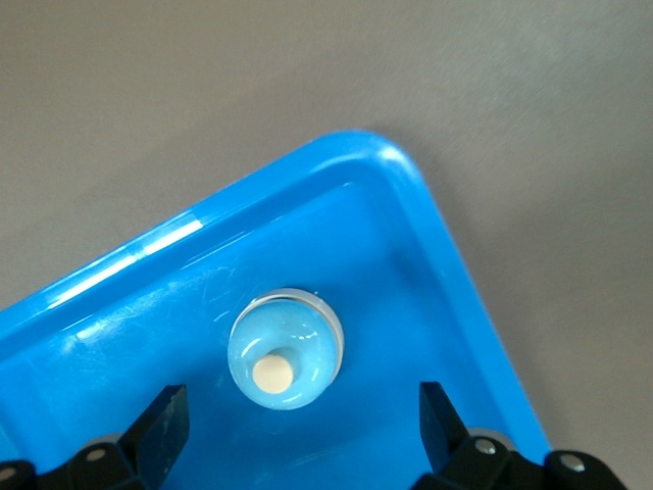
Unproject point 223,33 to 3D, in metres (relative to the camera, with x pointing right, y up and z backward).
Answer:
(-0.057, 0.116, -0.214)

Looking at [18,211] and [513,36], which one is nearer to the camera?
[513,36]

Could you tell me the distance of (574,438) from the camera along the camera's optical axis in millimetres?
227

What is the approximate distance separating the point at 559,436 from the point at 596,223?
0.12 metres

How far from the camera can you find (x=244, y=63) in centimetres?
21.5

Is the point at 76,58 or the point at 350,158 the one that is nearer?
the point at 350,158

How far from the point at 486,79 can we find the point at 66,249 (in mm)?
261

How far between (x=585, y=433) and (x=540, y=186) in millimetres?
146

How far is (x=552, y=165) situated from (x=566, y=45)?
0.06 m

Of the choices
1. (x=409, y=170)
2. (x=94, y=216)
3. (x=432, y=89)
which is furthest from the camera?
(x=94, y=216)

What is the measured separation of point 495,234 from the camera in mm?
215

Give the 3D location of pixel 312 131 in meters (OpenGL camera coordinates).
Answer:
(-0.009, 0.063, -0.217)

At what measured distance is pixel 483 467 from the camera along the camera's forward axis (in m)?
0.10

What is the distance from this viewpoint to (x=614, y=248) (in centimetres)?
21.0

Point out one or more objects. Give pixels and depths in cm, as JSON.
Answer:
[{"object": "bell", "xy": [284, 350], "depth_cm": 19.5}]

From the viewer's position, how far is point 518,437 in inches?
7.76

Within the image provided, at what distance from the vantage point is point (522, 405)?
194mm

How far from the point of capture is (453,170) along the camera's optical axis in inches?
8.36
